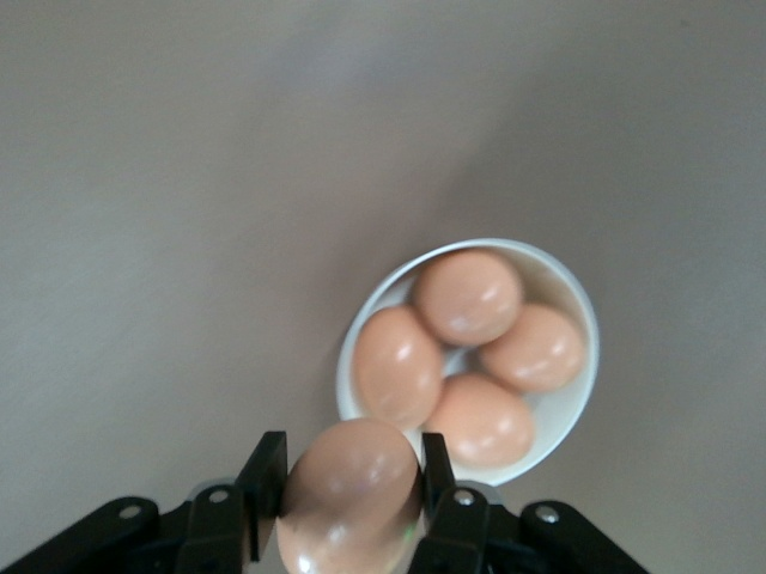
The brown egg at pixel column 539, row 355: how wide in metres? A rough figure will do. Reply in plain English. About 0.04m across.
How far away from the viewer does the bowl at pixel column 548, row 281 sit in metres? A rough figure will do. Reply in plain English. Somewhere near 0.21m.
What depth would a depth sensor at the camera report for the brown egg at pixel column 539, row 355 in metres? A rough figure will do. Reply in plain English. I'd estimate 0.20m.
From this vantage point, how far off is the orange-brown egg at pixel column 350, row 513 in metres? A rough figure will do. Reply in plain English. I'd say 0.13m.
